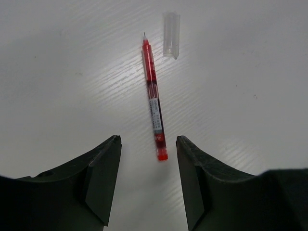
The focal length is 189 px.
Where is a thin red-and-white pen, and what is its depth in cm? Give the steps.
Pixel: (154, 95)
Opposite edges: (144, 35), (162, 160)
Span in pixels = √((162 − 144)² + (160 − 35)²) = 126 px
True span ≈ 12.2 cm
Distance = focal length × true span ÷ span in pixels = 189 × 12.2 ÷ 126 = 18.3 cm
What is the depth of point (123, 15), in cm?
18.5
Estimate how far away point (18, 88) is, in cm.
16.9
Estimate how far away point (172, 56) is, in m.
0.188
